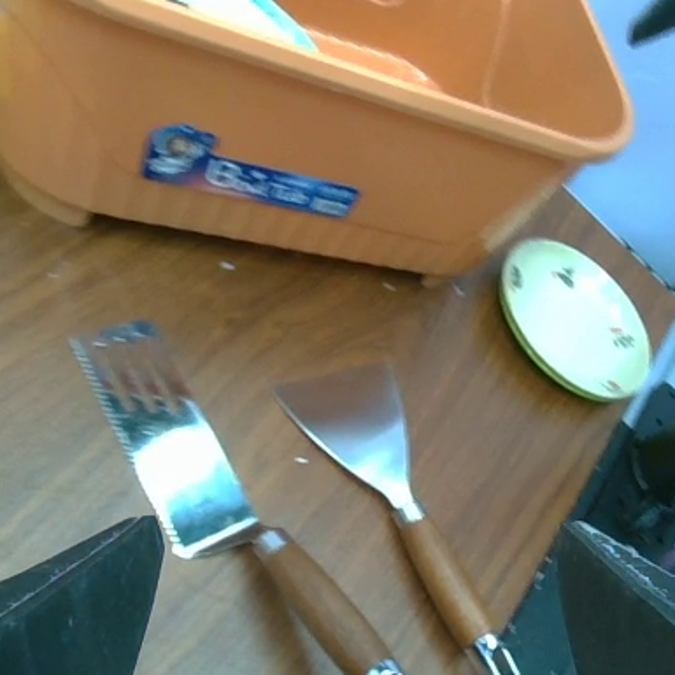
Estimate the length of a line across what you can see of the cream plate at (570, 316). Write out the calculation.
True size ≈ 15.2 cm
Opposite edges: (509, 255), (640, 387)
Size in the image = √((640 - 509)² + (387 - 255)²) = 186 px
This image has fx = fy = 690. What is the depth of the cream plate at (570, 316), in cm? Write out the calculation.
Depth = focal length × true size / size in the image = 690 × 15.2 / 186 = 56.4 cm
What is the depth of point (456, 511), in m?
0.442
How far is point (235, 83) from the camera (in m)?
0.312
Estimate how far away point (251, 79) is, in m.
0.311
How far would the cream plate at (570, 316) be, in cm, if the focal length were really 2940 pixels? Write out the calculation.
Depth = focal length × true size / size in the image = 2940 × 15.2 / 186 = 240.3 cm
